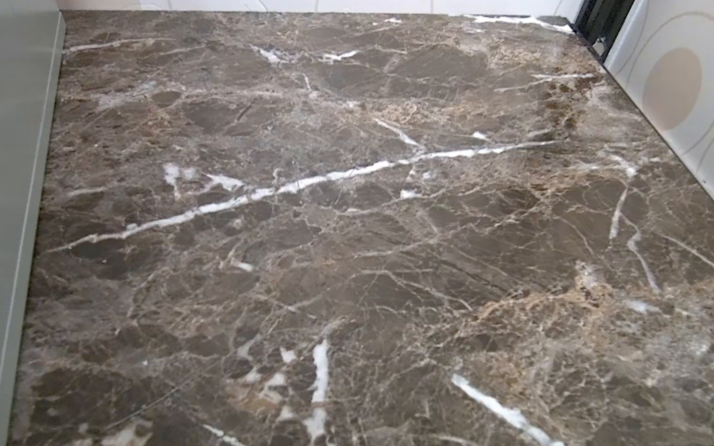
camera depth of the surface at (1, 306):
17.3 cm
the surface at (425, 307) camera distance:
19.9 cm
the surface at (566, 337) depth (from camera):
19.5 cm
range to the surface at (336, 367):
17.7 cm
